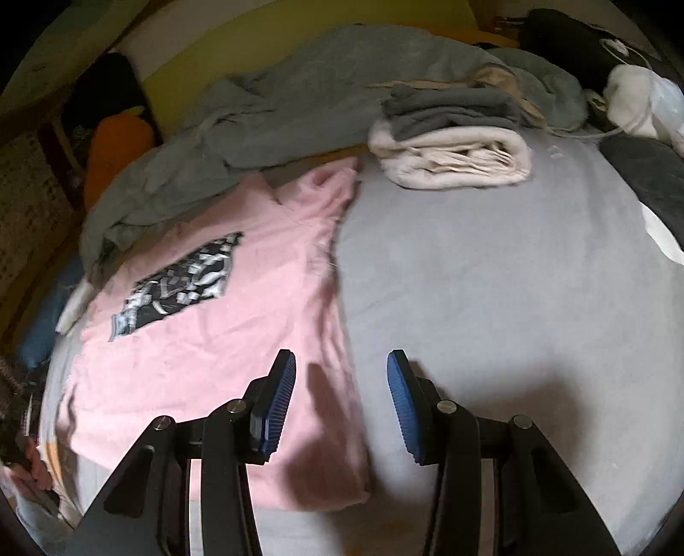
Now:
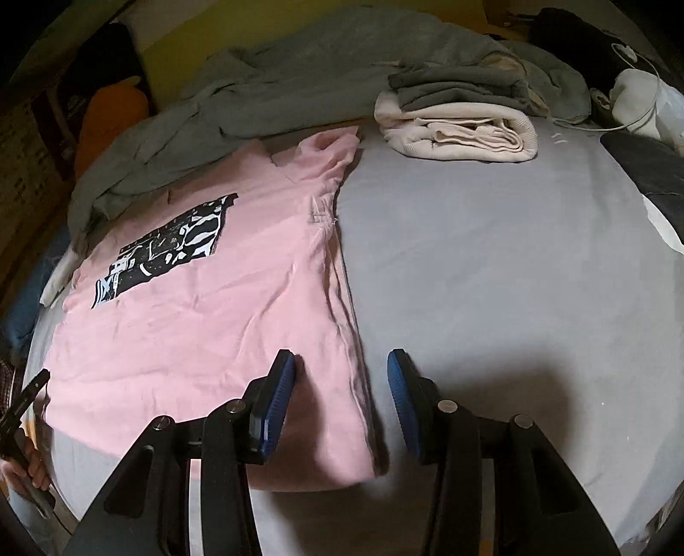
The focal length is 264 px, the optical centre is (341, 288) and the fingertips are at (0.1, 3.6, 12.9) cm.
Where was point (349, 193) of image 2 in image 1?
[347, 231]
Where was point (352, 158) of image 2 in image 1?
[349, 193]
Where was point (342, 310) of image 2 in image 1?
[338, 355]
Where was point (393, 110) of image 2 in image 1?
[387, 140]
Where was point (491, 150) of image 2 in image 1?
[485, 175]
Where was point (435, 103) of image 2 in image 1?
[427, 130]
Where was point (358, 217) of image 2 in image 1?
[355, 257]
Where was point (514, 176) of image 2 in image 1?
[510, 200]
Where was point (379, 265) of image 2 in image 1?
[375, 305]
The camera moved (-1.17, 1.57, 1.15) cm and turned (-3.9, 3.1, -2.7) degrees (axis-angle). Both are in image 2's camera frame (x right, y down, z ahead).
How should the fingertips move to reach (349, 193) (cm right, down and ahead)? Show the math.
Same point in image 1: (347, 231)
Lens distortion: too large to triangulate
Depth by eye ≈ 22.1 cm
Right of the camera ≈ 0.6 cm
Down from the camera ≈ -8.4 cm
Offset = (right, down, depth) - fingertips = (0.6, -8.4, 22.1) - (0.1, 3.6, 12.9) = (0.5, -12.0, 9.2) cm
Between the fingers? no
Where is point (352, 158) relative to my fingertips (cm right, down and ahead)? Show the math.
Same point in image 1: (349, 193)
Lens distortion: too large to triangulate
Depth by eye ≈ 24.5 cm
Right of the camera ≈ 1.1 cm
Down from the camera ≈ -13.3 cm
Offset = (right, down, depth) - fingertips = (1.1, -13.3, 24.5) - (0.1, 3.6, 12.9) = (1.0, -16.9, 11.6) cm
Between the fingers? no
